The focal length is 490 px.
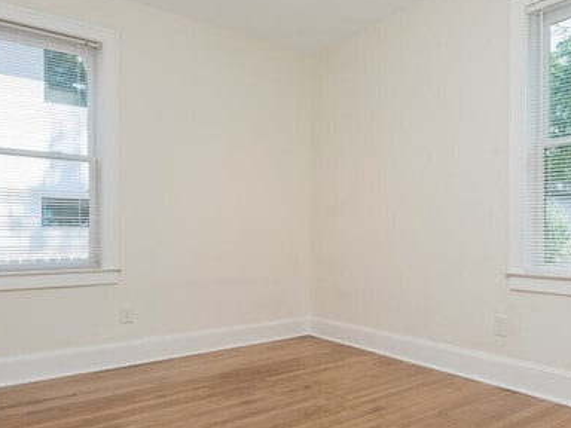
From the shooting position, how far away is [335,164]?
4.44 meters

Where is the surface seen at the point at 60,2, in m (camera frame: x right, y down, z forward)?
(-1.50, -1.42, 3.59)

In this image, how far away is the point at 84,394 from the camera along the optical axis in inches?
120

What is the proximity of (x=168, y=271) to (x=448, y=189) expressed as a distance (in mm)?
2210

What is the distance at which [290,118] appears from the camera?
4.65 metres

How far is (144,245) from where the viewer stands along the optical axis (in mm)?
3839

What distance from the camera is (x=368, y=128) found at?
4.08 m

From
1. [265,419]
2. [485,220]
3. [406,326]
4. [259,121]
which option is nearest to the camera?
[265,419]

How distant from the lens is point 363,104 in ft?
13.6

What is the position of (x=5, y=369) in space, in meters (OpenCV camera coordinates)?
(-1.75, 0.99, 3.28)

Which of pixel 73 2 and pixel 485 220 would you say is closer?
pixel 485 220

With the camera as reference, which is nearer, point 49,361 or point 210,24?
point 49,361

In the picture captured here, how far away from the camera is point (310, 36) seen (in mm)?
4346

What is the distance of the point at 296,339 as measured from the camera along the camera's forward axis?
14.5ft

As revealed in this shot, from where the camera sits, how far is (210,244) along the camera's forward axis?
4.15m

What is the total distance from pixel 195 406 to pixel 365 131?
2.51 m

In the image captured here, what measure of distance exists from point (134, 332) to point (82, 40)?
2.11m

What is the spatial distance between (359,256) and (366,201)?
18.7 inches

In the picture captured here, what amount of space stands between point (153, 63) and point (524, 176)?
9.20ft

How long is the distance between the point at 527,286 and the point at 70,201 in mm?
3103

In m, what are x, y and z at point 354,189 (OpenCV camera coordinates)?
(0.60, -0.21, 4.20)

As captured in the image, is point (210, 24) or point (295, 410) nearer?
point (295, 410)

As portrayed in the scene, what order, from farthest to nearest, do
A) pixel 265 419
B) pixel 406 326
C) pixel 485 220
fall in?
pixel 406 326 → pixel 485 220 → pixel 265 419
